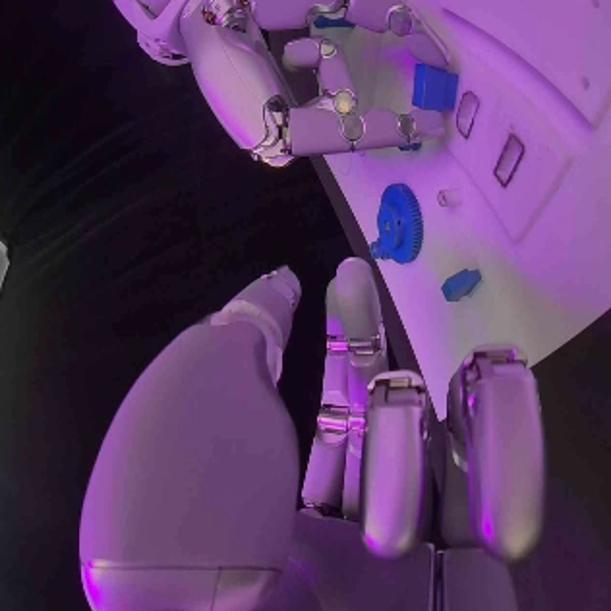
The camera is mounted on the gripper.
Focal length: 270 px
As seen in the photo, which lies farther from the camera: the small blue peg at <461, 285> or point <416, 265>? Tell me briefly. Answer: I'd go with point <416, 265>.
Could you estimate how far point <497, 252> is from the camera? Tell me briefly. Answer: The depth is 14.0 cm.
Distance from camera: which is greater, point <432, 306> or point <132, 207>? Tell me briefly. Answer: Point <132, 207>.
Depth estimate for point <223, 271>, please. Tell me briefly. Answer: Roughly 82.5 cm from the viewpoint.
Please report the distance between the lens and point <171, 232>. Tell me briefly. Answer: Its depth is about 91.8 cm.
